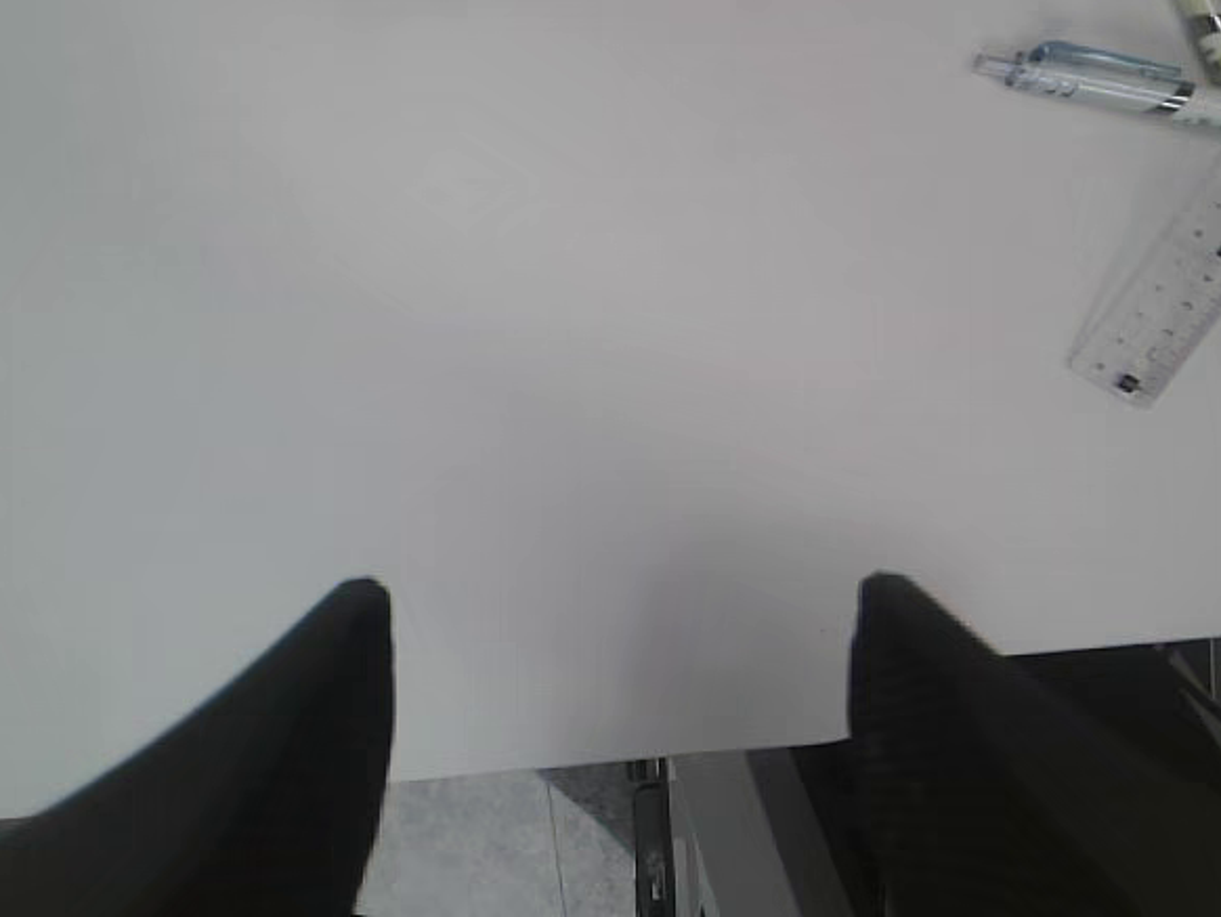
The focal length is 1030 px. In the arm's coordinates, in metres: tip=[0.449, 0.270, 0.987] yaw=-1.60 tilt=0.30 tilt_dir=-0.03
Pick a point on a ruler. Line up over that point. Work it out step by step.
Ruler: at (1131, 351)
Where the gripper would land: (611, 427)
Gap right in the picture ≈ 0.169 m
Gap up in the picture ≈ 0.028 m
Picture right, in the arm's axes = (cos(yaw), sin(yaw)) = (cos(-1.60), sin(-1.60)) = (-0.029, -1.000)
Picture up, in the arm's axes = (-sin(yaw), cos(yaw)) = (1.000, -0.029)
Move = gap right · picture right + gap up · picture up = 0.169 · (-0.029, -1.000) + 0.028 · (1.000, -0.029) = (0.023, -0.170) m
Target = tip + move = (0.449, 0.270) + (0.023, -0.170) = (0.472, 0.100) m
Distance to move = √(0.023² + (-0.170)²) = 0.172 m
Lined up to begin with (within 0.02 m)? 0.172 ≥ 0.02, so no
